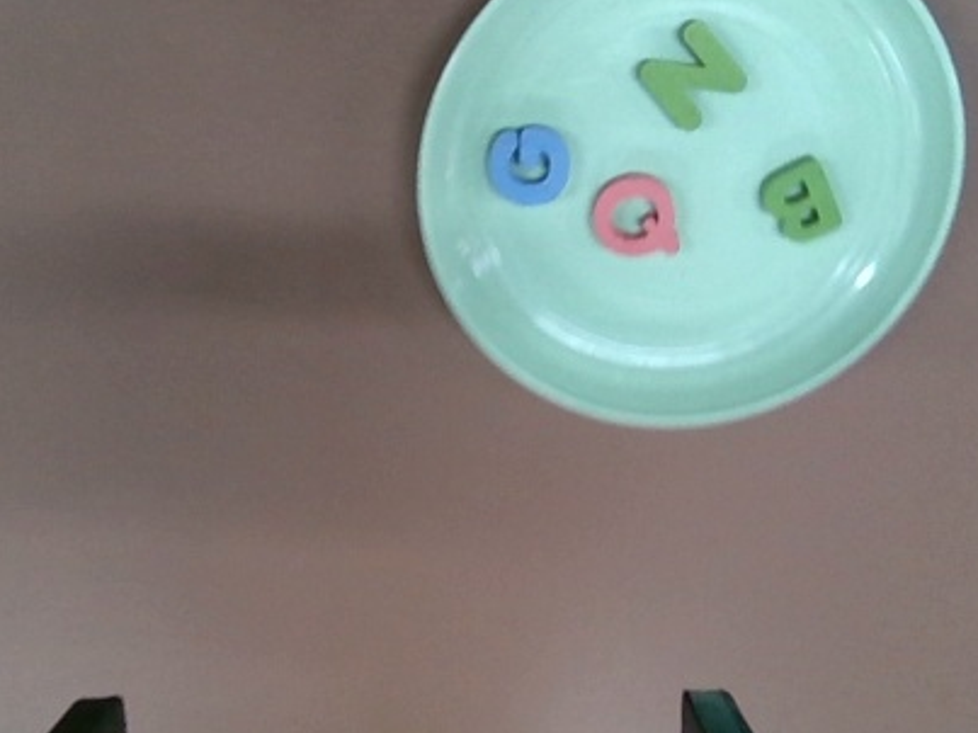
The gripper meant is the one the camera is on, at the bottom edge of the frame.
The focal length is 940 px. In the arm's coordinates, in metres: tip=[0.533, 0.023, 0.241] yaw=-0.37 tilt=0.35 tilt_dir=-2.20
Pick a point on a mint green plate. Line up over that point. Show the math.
Mint green plate: pixel (770, 297)
Spot straight below the gripper: (485, 259)
Offset right in the picture: about 0.116 m
Offset up in the picture: about -0.018 m
Picture right, in the arm's axes = (cos(yaw), sin(yaw)) = (cos(-0.37), sin(-0.37)) = (0.932, -0.362)
Picture up, in the arm's axes = (-sin(yaw), cos(yaw)) = (0.362, 0.932)
Move = offset right * picture right + offset up * picture up = 0.116 * (0.932, -0.362) + (-0.018) * (0.362, 0.932) = (0.102, -0.059) m
Target = tip + move = (0.533, 0.023) + (0.102, -0.059) = (0.635, -0.036) m
Length of the move = sqrt(0.102^2 + (-0.059)^2) = 0.118 m
Lined up before moving (within 0.02 m)? 0.118 >= 0.02, so no
